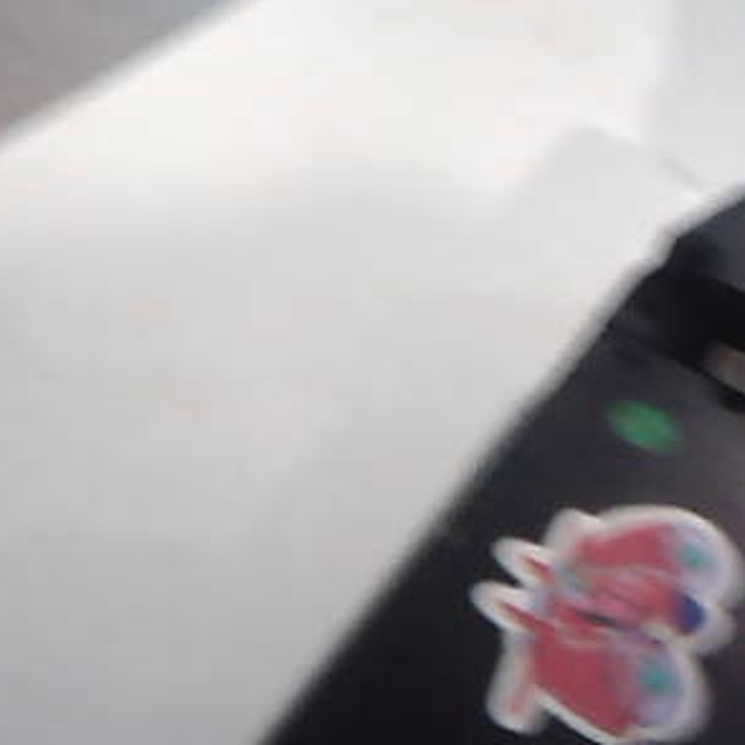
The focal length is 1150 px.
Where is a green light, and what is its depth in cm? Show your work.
Position in the image: (642, 424)
Opposite edges: (609, 418), (681, 436)
Span in the image = sqrt((681 - 609)^2 + (436 - 418)^2) = 74 px
Real span ≈ 1.3 cm
Distance = focal length * real span / span in the image = 1150 * 1.3 / 74 = 20.2 cm
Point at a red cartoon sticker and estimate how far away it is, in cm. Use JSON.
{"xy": [609, 614], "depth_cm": 17.8}
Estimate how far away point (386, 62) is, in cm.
30.0
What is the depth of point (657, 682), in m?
0.173
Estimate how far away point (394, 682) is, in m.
0.162
